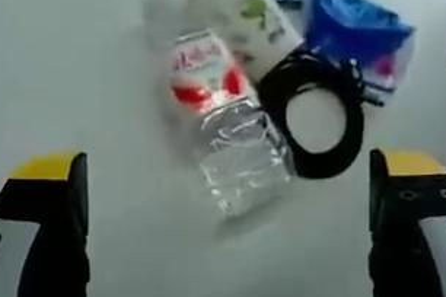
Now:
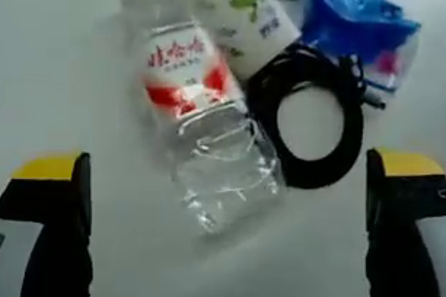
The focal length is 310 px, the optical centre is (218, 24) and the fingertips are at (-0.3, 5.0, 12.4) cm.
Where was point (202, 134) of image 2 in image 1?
[222, 125]
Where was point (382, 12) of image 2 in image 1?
[379, 19]
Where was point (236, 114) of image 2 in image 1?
[251, 108]
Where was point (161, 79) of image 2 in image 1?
[186, 80]
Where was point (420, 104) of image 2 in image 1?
[417, 101]
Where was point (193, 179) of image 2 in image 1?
[212, 170]
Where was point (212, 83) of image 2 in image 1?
[229, 83]
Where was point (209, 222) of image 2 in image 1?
[228, 207]
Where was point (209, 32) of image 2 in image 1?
[223, 40]
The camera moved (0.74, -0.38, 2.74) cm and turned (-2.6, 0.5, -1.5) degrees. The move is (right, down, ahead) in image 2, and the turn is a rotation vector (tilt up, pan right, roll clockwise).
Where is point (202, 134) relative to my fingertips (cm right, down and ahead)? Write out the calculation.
Same point in image 1: (222, 125)
Lens distortion: small
Without the rotation = (222, 125) rotated by (2.6, -0.5, 1.5) degrees = (217, 110)
Parallax in y = 110 − 134 = -24 px
Pixels from centre = 110 − 24 = 86 px
Depth = (focal length × move down − pixels from centre × move ahead) / parallax = (310 × (-0.38) − 86 × 2.74) / (-24) = (-117.8 − 235.64) / (-24) = -353.44 / (-24) = 14.7 cm
Right of the camera ≈ -0.8 cm
Down from the camera ≈ 5.5 cm
Offset = (right, down, depth) − fingertips = (-0.8, 5.5, 14.7) − (-0.3, 5.0, 12.4) = (-0.5, 0.5, 2.3) cm
Between the fingers? no
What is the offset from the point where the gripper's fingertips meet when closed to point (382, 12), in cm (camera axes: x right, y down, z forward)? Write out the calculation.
Same point in image 1: (379, 19)
Lens distortion: too large to triangulate
Estimated depth ≈ 30.3 cm
Right of the camera ≈ 17.9 cm
Down from the camera ≈ -1.4 cm
Offset = (right, down, depth) − fingertips = (17.9, -1.4, 30.3) − (-0.3, 5.0, 12.4) = (18.2, -6.4, 17.9) cm
Between the fingers? no
